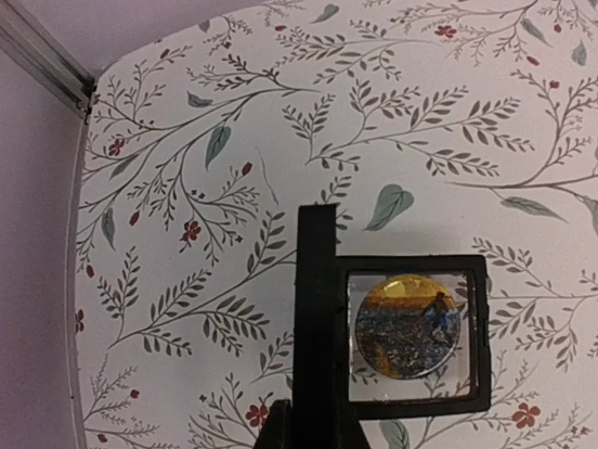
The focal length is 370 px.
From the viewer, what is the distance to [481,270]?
147mm

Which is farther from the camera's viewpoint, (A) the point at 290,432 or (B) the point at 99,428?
(B) the point at 99,428

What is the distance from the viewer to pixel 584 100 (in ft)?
0.61

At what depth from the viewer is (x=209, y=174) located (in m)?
0.23

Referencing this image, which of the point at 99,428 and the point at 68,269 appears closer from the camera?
the point at 99,428

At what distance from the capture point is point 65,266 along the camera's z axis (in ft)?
0.94

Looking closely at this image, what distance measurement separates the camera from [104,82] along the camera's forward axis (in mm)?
293

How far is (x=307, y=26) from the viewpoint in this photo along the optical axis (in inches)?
10.01

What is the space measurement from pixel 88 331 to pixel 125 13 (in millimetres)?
271

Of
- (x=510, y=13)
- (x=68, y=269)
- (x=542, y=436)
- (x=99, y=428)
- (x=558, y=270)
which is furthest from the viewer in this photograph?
(x=68, y=269)

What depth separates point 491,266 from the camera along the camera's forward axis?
17.2cm

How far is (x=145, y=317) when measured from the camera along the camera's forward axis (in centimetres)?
20.8

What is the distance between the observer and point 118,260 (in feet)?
0.74

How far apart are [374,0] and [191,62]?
0.15 metres

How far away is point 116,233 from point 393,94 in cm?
20.5

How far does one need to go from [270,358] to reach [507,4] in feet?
1.00

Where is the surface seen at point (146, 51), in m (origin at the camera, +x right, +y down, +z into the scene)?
(-0.139, -0.156, 0.292)

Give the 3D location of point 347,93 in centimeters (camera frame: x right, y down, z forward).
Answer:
(3.1, -8.4, 22.5)

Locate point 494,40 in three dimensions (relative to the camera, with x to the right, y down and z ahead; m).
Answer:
(0.138, -0.131, 0.215)

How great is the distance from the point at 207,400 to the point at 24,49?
0.34 metres

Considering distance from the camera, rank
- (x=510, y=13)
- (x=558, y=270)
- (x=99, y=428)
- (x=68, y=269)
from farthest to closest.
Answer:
(x=68, y=269)
(x=510, y=13)
(x=99, y=428)
(x=558, y=270)

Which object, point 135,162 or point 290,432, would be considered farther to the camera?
point 135,162

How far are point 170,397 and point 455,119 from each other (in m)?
0.23
